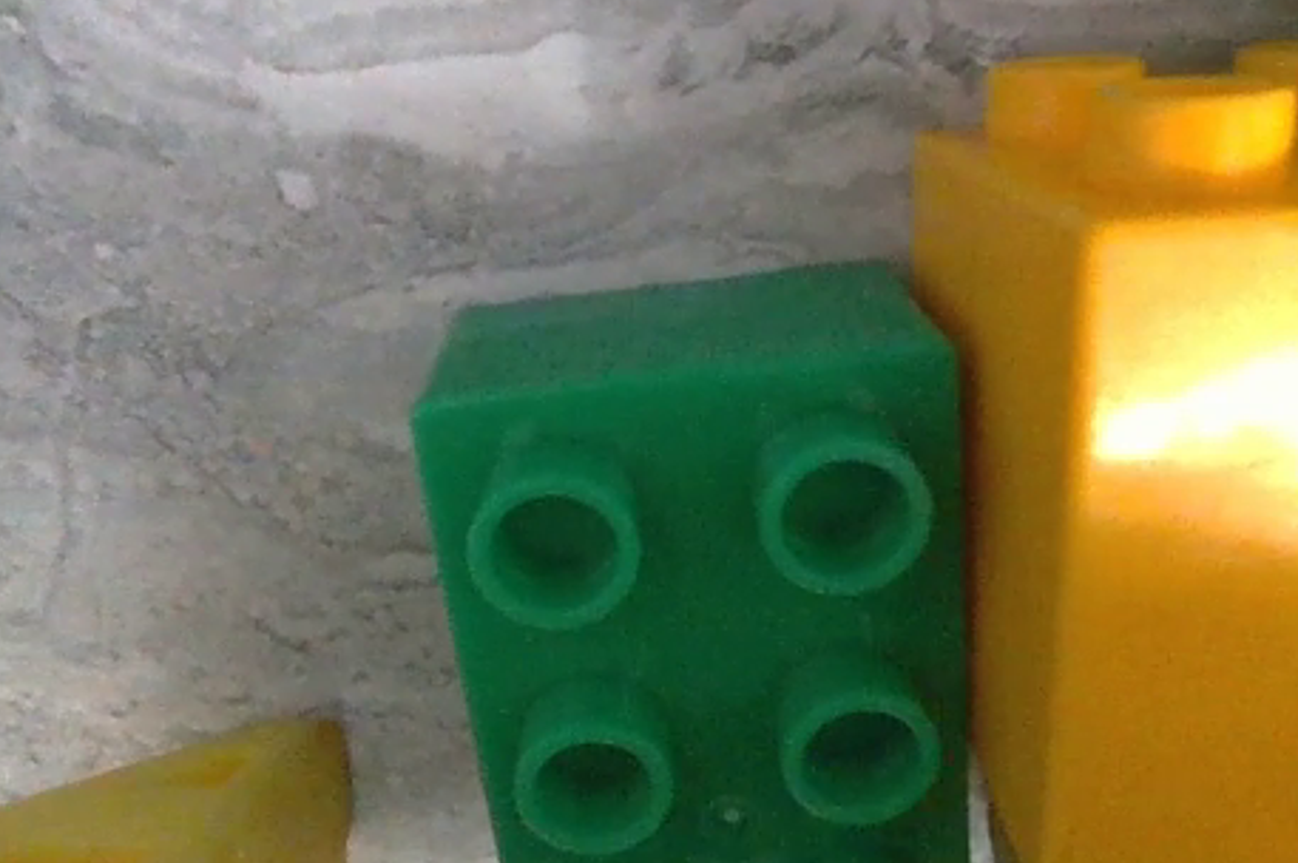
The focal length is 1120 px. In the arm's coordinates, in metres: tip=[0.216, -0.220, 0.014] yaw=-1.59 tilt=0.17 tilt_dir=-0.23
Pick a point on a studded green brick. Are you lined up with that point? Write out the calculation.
Studded green brick: pixel (708, 668)
Spot straight below the gripper: (665, 778)
Gap right in the image ≈ 0.002 m
Gap up in the image ≈ 0.023 m
Image right, in the arm's axes = (cos(yaw), sin(yaw)) = (cos(-1.59), sin(-1.59)) = (-0.019, -1.000)
Image up, in the arm's axes = (-sin(yaw), cos(yaw)) = (1.000, -0.019)
Move = gap right × image right + gap up × image up = 0.002 × (-0.019, -1.000) + 0.023 × (1.000, -0.019) = (0.023, -0.002) m
Goal = tip + move = (0.216, -0.220) + (0.023, -0.002) = (0.239, -0.222) m
Distance to move = √(0.023² + (-0.002)²) = 0.023 m
Lined up (within 0.02 m)? 0.023 ≥ 0.02, so no
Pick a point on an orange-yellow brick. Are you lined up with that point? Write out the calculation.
Orange-yellow brick: pixel (1259, 532)
Spot straight below the gripper: (665, 778)
Gap right in the image ≈ 0.027 m
Gap up in the image ≈ 0.038 m
Image right, in the arm's axes = (cos(yaw), sin(yaw)) = (cos(-1.59), sin(-1.59)) = (-0.019, -1.000)
Image up, in the arm's axes = (-sin(yaw), cos(yaw)) = (1.000, -0.019)
Move = gap right × image right + gap up × image up = 0.027 × (-0.019, -1.000) + 0.038 × (1.000, -0.019) = (0.037, -0.028) m
Goal = tip + move = (0.216, -0.220) + (0.037, -0.028) = (0.253, -0.248) m
Distance to move = √(0.037² + (-0.028)²) = 0.046 m
Lined up (within 0.02 m)? 0.046 ≥ 0.02, so no
